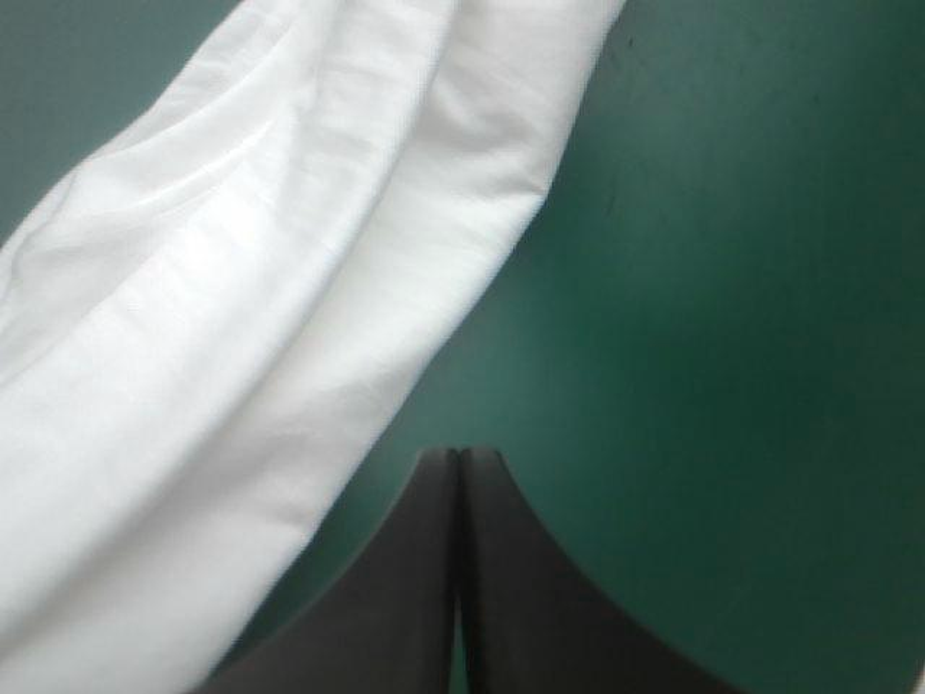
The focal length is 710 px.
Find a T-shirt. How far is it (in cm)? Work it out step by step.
Location: (218, 320)
Edges: (66, 175), (398, 407)
Apparent size = √((398 - 66)² + (407 - 175)²) = 405 px
Real size ≈ 14.2 cm
Distance = focal length · real size / apparent size = 710 · 14.2 / 405 = 24.9 cm
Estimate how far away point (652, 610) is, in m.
0.275
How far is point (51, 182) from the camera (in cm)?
25.0
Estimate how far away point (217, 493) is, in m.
0.244
